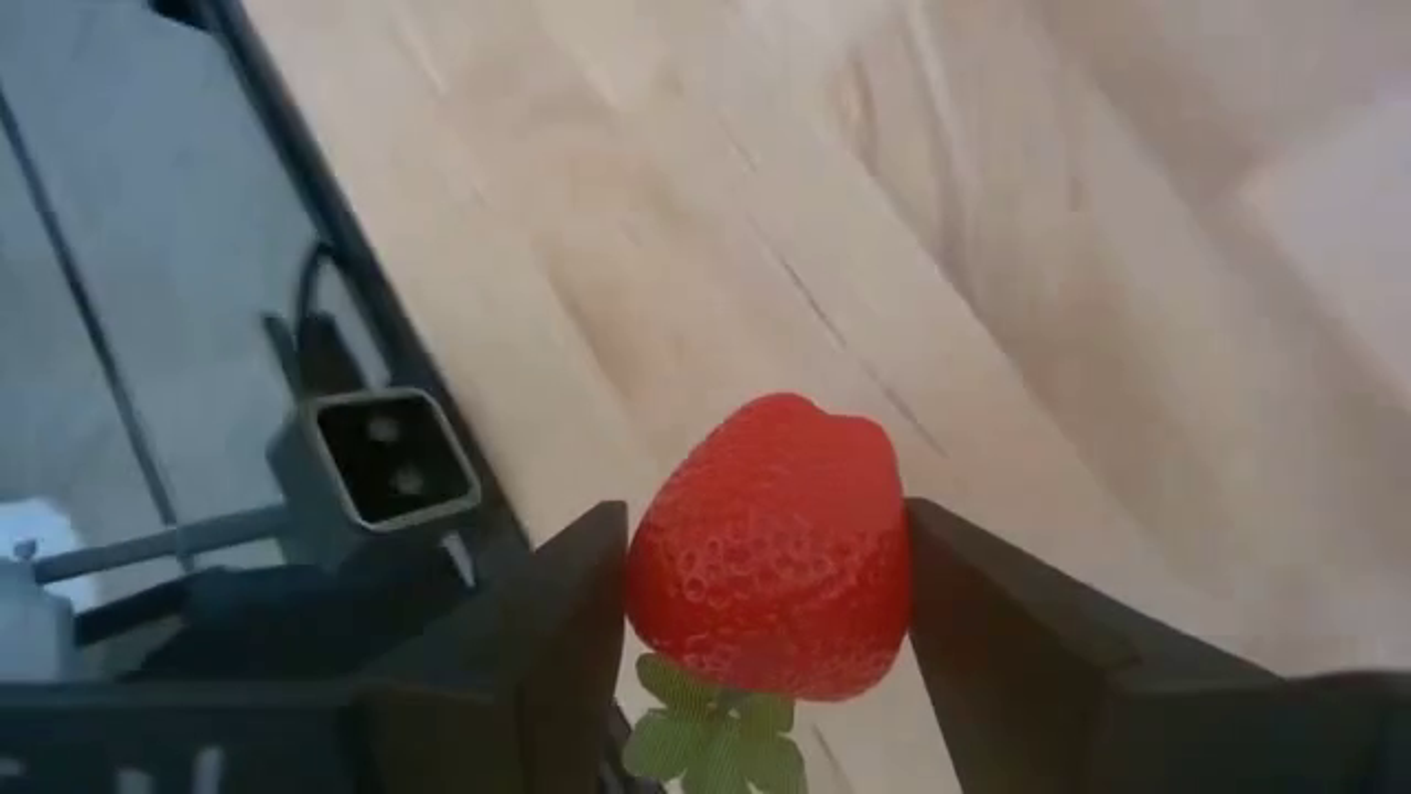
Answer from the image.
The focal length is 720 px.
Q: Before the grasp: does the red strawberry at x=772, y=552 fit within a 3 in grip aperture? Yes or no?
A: Yes
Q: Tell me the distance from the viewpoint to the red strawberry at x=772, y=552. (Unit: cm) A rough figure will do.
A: Approximately 9 cm
